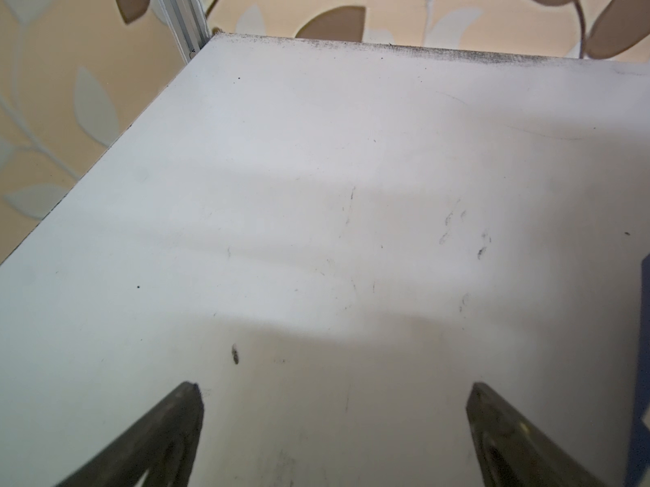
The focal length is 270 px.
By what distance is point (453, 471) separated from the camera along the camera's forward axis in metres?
0.118

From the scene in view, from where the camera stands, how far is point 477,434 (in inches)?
3.45

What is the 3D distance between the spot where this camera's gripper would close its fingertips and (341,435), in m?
0.047

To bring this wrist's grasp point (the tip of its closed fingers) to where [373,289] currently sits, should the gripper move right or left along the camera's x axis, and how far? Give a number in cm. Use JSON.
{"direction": "right", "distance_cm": 2.6}

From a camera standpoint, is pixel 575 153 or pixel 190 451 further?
pixel 575 153

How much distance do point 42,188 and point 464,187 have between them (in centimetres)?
35.7

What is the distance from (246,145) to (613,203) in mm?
286

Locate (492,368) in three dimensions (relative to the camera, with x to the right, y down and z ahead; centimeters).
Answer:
(8.7, 6.0, 13.8)

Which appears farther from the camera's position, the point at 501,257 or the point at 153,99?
the point at 153,99

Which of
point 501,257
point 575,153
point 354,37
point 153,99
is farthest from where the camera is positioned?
point 354,37

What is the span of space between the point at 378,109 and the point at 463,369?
22.0 cm

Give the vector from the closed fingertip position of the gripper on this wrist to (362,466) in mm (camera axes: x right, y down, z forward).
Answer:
(14, 43, 26)

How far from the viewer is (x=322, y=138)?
241mm

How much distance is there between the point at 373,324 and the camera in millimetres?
153

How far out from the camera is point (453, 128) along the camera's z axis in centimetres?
23.9

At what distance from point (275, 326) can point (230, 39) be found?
37.7cm

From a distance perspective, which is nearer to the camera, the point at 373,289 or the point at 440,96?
the point at 373,289

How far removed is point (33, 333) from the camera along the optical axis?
163 mm

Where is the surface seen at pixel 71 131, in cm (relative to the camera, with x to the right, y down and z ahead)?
(-23.3, -9.7, 25.8)

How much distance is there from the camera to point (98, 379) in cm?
14.7

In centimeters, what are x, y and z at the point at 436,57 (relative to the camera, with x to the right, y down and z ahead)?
(12.9, -20.3, 31.0)

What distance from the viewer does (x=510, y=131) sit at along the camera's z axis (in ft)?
0.767

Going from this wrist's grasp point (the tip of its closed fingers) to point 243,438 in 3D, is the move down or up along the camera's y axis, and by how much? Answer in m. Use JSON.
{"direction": "down", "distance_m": 0.036}

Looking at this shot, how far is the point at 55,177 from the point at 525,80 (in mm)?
466

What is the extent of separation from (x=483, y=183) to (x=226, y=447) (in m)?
0.226

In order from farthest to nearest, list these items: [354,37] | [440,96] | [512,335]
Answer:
[354,37] → [440,96] → [512,335]

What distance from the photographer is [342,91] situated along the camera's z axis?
281mm
